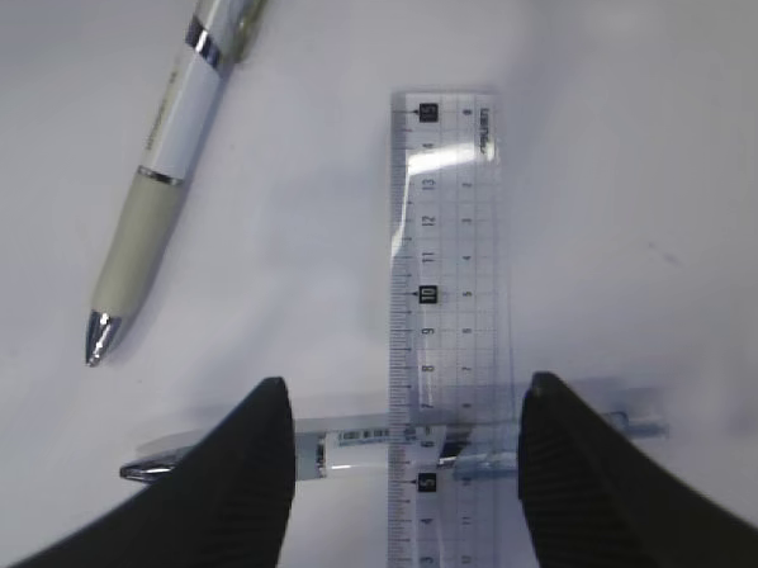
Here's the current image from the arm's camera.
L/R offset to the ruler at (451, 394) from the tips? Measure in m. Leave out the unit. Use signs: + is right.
+0.015
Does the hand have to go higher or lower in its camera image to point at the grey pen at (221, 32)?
up
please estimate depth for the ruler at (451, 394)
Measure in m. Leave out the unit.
0.173
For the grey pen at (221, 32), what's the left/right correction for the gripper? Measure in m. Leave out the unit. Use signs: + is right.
-0.045
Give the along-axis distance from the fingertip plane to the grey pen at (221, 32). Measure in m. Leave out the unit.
0.072
